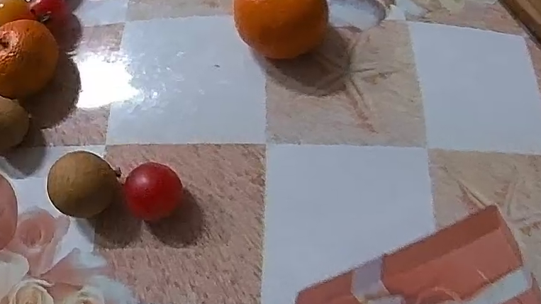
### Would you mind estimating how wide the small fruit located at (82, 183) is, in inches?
1.0 inches

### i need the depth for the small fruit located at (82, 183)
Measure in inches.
6.0 inches

